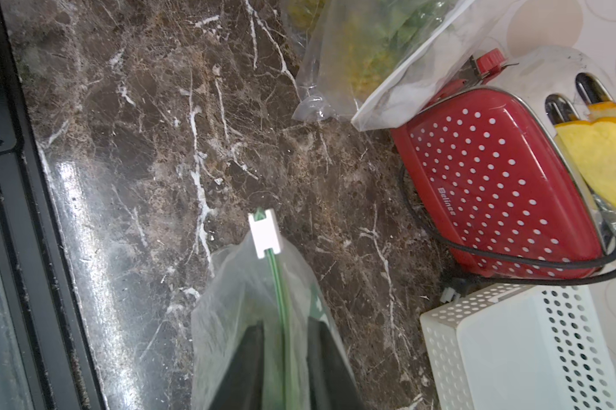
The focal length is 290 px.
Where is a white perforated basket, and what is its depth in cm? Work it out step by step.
Pixel: (523, 370)
Endpoints: (437, 388), (606, 348)
Span in the image = √((606 − 437)² + (388 − 348)²) = 174 px
Actual span ≈ 26.4 cm
Depth = focal length × actual span / span in the image = 290 × 26.4 / 174 = 44.0 cm
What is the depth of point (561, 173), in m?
0.301
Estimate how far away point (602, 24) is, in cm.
41.7
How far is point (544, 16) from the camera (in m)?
0.474
